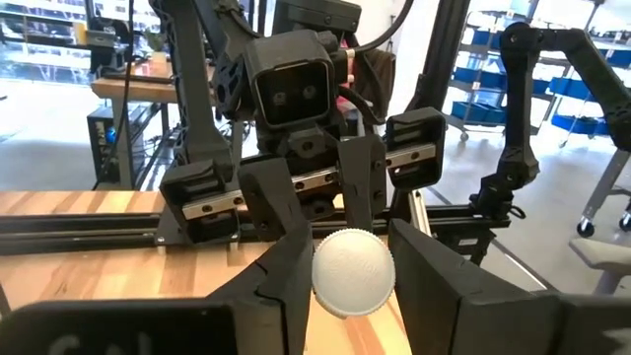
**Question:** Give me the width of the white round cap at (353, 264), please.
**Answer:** 24 mm wide.

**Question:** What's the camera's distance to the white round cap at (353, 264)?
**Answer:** Estimated at 92 mm.

